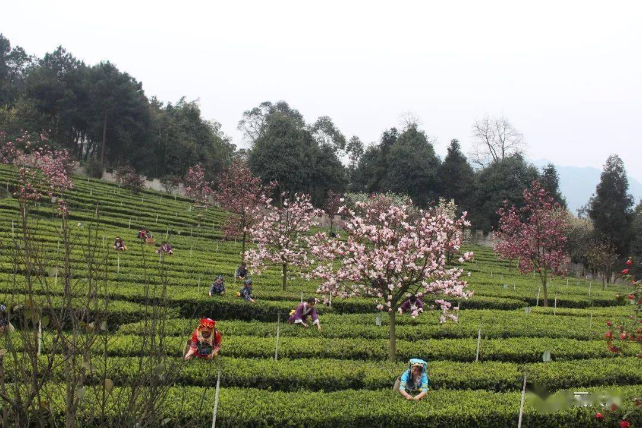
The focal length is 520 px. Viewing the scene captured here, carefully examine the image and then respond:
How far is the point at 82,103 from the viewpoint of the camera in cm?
5653

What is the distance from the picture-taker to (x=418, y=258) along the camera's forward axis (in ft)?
42.8

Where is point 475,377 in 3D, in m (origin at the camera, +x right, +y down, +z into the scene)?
(3.31, 3.49, 11.04)

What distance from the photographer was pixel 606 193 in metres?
46.1

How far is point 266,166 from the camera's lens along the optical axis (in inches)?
2015

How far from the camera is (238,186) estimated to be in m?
31.5

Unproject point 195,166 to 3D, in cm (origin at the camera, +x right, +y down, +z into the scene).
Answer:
(-1361, -520, 5616)

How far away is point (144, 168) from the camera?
6138cm

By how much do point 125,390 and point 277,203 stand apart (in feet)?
155

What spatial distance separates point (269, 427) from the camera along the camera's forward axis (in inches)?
327

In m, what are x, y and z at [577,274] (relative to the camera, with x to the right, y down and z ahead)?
(24.51, 5.76, 49.34)

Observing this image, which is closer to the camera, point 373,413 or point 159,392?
point 159,392

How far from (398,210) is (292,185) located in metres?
39.2

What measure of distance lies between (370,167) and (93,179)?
32.4 metres

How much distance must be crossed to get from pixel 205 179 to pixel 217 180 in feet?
5.61

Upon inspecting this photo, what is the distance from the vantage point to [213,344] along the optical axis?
10.9 metres

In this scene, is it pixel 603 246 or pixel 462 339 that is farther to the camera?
pixel 603 246

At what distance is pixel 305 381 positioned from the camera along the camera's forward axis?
34.3 feet

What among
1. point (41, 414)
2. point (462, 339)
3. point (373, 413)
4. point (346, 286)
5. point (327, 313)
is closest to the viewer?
point (41, 414)

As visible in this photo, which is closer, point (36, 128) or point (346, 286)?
point (346, 286)

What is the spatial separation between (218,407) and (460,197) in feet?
183

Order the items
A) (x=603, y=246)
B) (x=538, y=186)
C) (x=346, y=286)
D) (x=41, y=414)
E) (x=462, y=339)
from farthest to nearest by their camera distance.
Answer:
(x=603, y=246) > (x=538, y=186) > (x=462, y=339) > (x=346, y=286) > (x=41, y=414)

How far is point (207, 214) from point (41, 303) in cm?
4372
